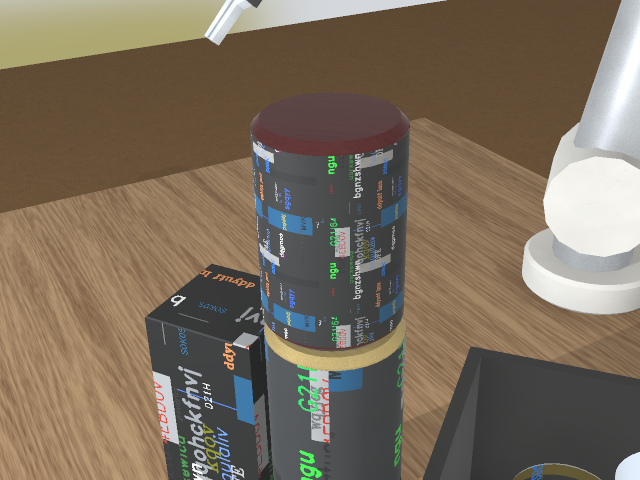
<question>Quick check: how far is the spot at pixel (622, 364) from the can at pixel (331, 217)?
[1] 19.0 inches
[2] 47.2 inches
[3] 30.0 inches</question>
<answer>1</answer>
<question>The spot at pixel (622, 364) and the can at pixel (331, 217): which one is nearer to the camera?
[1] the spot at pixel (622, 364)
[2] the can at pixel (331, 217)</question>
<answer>2</answer>
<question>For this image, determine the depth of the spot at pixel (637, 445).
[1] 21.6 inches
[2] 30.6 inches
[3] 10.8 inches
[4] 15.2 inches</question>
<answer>1</answer>
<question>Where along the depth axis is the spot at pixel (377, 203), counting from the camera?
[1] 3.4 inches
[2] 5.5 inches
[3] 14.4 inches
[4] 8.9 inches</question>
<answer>3</answer>
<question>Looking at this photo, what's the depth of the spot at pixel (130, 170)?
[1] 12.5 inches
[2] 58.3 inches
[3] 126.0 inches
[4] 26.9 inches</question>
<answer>3</answer>
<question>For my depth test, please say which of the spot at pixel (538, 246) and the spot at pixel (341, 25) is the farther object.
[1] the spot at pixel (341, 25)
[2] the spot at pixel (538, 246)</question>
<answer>1</answer>
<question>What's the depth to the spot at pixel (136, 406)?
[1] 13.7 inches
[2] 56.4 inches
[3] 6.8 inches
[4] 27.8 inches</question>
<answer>4</answer>
